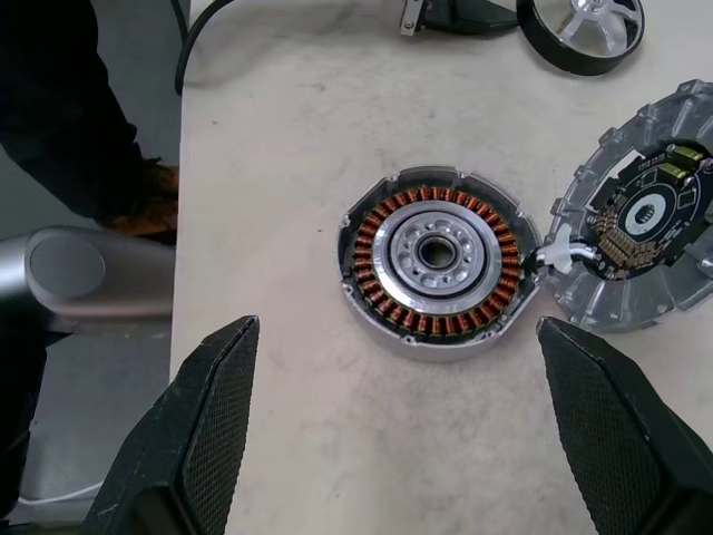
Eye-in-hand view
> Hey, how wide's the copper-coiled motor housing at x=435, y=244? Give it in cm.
It measures about 8.8 centimetres.
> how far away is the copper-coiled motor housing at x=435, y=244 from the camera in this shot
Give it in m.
It's about 0.204 metres away.
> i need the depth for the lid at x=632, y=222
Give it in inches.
Roughly 6.2 inches.
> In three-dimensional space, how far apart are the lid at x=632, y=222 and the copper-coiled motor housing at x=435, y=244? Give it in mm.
I'd say 78 millimetres.
